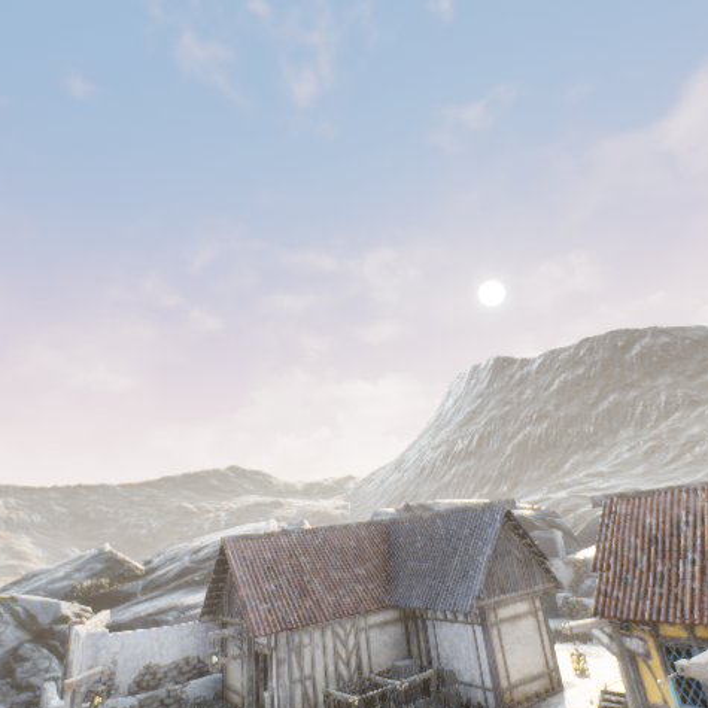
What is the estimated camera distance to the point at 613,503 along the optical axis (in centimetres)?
1480

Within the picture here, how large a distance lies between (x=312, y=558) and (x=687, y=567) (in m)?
12.7

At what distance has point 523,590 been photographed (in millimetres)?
17012

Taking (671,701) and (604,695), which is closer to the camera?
(671,701)

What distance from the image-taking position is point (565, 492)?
64969 mm

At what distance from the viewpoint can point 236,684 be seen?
1859 cm

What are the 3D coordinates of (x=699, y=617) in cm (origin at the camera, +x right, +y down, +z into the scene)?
(766, 585, 1075)

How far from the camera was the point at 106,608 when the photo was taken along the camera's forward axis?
31.5 m

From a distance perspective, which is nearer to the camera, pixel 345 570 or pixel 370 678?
pixel 370 678

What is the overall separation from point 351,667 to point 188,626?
753cm

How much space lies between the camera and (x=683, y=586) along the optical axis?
11.5 meters

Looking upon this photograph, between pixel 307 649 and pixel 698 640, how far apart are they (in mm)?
11319

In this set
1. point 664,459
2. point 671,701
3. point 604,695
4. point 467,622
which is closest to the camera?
point 671,701

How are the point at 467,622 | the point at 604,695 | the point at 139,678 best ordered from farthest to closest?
the point at 139,678, the point at 467,622, the point at 604,695

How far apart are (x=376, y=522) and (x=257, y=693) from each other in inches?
322

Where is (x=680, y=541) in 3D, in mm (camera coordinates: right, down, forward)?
(8466, 4873, 12501)

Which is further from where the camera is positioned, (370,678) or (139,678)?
(139,678)

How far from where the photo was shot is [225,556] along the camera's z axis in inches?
759

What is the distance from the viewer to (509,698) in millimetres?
15180

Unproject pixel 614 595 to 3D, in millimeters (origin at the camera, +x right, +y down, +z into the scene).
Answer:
(6819, 6309, 12668)

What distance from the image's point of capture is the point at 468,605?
15.3 m

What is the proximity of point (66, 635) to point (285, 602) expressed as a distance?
15.9 meters

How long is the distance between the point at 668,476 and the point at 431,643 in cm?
5943
